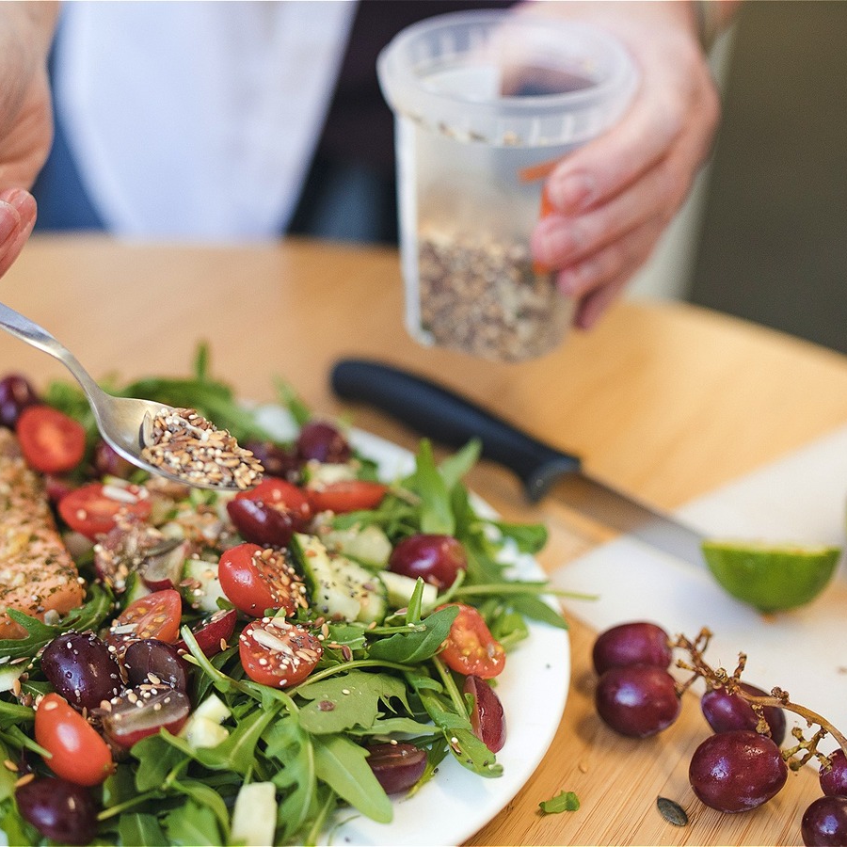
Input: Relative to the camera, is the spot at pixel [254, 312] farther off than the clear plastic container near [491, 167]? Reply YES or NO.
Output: YES
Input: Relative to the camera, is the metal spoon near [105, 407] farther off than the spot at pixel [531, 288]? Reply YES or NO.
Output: NO
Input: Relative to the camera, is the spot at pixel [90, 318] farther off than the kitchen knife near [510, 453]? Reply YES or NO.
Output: YES
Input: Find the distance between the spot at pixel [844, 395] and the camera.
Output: 63.5 cm
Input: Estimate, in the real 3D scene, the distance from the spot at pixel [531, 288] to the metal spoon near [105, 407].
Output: 19.2 cm
